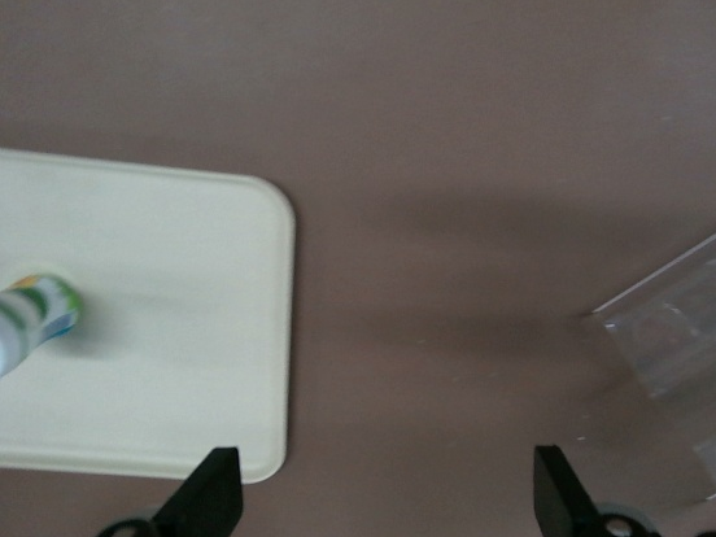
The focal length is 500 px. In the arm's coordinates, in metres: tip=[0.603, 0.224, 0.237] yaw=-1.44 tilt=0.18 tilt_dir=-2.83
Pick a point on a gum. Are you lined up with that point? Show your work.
Gum: at (36, 314)
Going straight down, the gripper lands at: (399, 252)
Gap right in the image ≈ -0.255 m
Gap up in the image ≈ -0.026 m
Image right, in the arm's axes = (cos(yaw), sin(yaw)) = (cos(-1.44), sin(-1.44)) = (0.130, -0.991)
Image up, in the arm's axes = (-sin(yaw), cos(yaw)) = (0.991, 0.130)
Move = gap right · image right + gap up · image up = -0.255 · (0.130, -0.991) + (-0.026) · (0.991, 0.130) = (-0.059, 0.249) m
Goal = tip + move = (0.603, 0.224) + (-0.059, 0.249) = (0.544, 0.473) m
Length of the move = √((-0.059)² + 0.249²) = 0.256 m
Lined up (within 0.02 m)? 0.256 ≥ 0.02, so no
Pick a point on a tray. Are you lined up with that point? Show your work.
Tray: at (183, 341)
Going straight down, the gripper lands at: (399, 252)
Gap right in the image ≈ -0.179 m
Gap up in the image ≈ -0.070 m
Image right, in the arm's axes = (cos(yaw), sin(yaw)) = (cos(-1.44), sin(-1.44)) = (0.130, -0.991)
Image up, in the arm's axes = (-sin(yaw), cos(yaw)) = (0.991, 0.130)
Move = gap right · image right + gap up · image up = -0.179 · (0.130, -0.991) + (-0.070) · (0.991, 0.130) = (-0.093, 0.168) m
Goal = tip + move = (0.603, 0.224) + (-0.093, 0.168) = (0.510, 0.392) m
Length of the move = √((-0.093)² + 0.168²) = 0.192 m
Lined up (within 0.02 m)? 0.192 ≥ 0.02, so no
